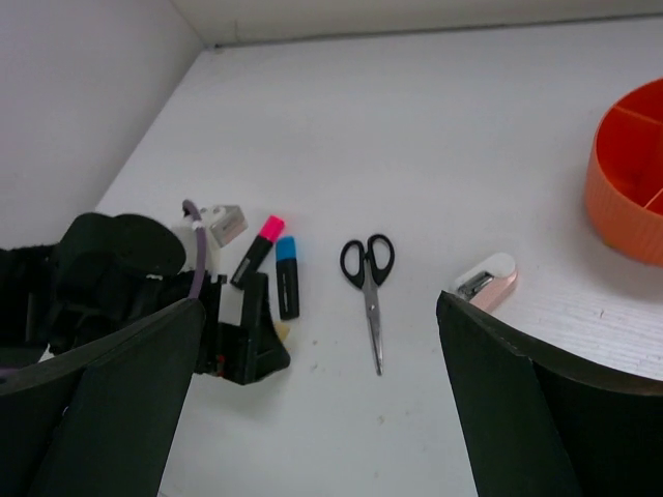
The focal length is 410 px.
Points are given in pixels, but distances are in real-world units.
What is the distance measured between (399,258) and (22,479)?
0.412 metres

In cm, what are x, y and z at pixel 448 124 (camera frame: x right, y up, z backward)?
(14.6, 16.1, -52.0)

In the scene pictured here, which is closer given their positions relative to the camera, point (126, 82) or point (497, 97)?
point (497, 97)

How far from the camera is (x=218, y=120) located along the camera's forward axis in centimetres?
71.7

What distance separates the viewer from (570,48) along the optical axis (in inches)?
19.81

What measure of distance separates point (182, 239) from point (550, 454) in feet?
0.929

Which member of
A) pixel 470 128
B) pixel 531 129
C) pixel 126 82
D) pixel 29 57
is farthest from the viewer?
pixel 126 82

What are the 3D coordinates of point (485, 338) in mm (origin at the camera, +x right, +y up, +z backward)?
(38, -22, -103)

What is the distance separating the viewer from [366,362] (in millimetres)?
418

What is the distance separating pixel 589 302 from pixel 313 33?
63.6 centimetres

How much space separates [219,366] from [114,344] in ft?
0.919

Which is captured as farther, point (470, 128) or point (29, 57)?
point (29, 57)

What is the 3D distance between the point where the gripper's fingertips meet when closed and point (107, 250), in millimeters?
172

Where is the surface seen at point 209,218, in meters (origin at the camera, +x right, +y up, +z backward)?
(-0.110, 0.029, -0.364)

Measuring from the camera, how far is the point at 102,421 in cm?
8.5

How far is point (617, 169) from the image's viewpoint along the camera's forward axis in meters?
0.364

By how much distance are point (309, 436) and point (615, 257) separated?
1.107 feet

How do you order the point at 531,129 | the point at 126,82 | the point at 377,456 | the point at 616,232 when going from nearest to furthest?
the point at 616,232 < the point at 377,456 < the point at 531,129 < the point at 126,82

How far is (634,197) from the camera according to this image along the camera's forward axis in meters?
0.359

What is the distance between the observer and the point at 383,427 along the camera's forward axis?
38.3cm

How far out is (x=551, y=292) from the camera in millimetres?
381

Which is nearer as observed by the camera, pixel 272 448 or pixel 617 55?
pixel 272 448

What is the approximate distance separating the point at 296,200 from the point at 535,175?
0.961ft

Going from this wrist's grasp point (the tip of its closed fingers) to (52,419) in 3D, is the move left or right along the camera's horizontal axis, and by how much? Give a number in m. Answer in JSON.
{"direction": "left", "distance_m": 0.044}

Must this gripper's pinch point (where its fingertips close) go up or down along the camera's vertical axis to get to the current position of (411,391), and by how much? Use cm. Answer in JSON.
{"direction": "down", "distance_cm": 11.4}

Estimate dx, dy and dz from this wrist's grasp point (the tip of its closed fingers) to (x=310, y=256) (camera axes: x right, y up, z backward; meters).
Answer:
(-0.023, 0.013, -0.356)

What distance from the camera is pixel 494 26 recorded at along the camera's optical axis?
0.576 meters
